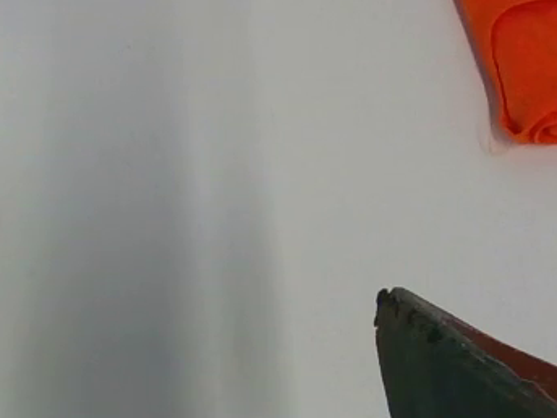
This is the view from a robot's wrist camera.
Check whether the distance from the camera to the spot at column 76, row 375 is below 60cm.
Yes
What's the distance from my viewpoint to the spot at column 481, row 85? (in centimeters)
About 43.7cm from the camera.
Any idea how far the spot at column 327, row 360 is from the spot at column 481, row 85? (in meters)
My estimate is 0.193m.
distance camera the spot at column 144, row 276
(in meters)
Looks like 0.365m.
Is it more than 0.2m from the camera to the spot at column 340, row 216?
Yes
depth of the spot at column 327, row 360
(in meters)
It's roughly 0.361m from the lens.
